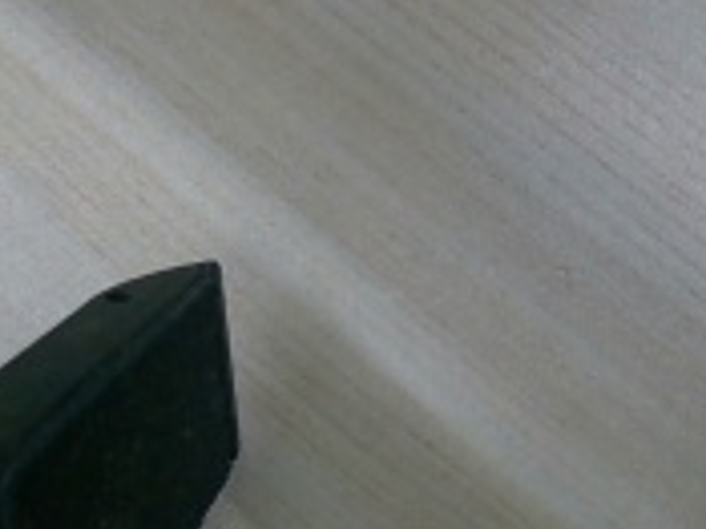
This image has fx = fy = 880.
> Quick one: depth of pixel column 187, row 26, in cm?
roughly 11.5 cm
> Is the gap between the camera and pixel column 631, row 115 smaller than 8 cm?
no
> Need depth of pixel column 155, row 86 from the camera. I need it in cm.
roughly 11.4 cm
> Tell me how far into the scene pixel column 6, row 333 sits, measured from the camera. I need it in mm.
roughly 112 mm
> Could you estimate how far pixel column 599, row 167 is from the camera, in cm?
roughly 10.4 cm
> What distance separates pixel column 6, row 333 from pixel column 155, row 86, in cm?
roughly 3.3 cm
